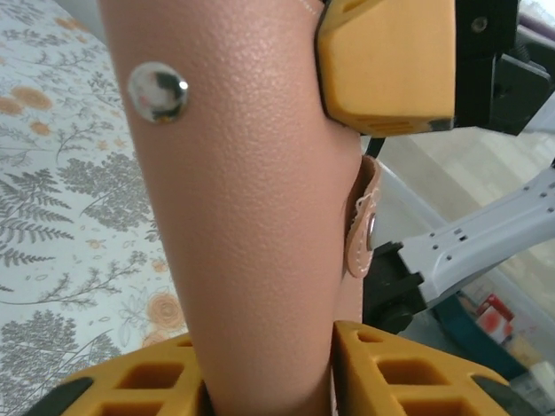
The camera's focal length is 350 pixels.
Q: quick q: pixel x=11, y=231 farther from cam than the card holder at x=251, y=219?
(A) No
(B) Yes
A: B
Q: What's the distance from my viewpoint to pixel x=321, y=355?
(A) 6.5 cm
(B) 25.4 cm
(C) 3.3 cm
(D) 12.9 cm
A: A
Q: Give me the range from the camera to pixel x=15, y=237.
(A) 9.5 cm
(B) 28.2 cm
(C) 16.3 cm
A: B
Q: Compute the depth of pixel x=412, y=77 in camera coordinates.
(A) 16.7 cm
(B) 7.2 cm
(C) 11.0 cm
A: B
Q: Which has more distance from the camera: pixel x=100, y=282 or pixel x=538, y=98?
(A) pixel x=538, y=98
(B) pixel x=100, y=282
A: B
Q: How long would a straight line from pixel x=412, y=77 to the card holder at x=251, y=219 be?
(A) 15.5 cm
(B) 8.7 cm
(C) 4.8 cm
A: C
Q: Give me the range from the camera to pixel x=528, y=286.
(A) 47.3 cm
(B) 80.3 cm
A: B
